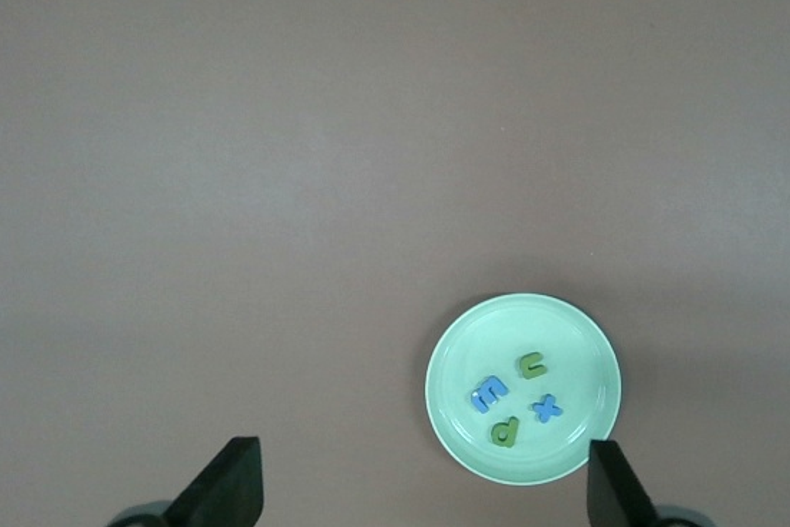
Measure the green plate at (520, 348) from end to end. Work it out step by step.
Physical size ≈ 20.0 cm
Edge pixels: (425, 389), (620, 389)
Size in pixels = 620 - 425 = 195 px
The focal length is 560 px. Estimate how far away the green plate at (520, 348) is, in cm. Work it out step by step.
Depth = focal length · physical size / size in pixels = 560 · 20.0 / 195 = 57.4 cm
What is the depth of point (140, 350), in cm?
58.4
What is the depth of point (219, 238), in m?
0.579
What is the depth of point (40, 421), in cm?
58.7
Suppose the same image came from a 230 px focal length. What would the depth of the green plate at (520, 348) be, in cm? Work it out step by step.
Depth = focal length · physical size / size in pixels = 230 · 20.0 / 195 = 23.6 cm
